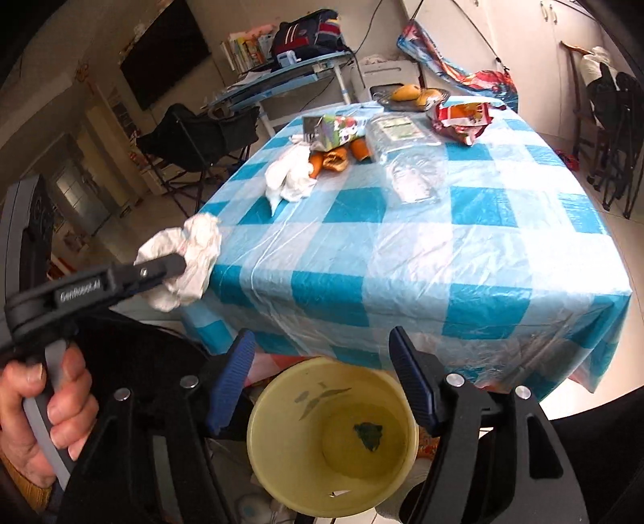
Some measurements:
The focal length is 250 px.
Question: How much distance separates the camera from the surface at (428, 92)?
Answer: 32.9 cm

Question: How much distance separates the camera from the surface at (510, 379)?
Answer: 18.2 cm

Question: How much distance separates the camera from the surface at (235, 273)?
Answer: 20.8 cm

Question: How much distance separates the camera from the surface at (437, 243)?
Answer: 15.6 cm

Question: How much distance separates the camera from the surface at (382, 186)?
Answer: 22.4 cm

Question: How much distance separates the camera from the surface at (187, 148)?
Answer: 90.3 cm

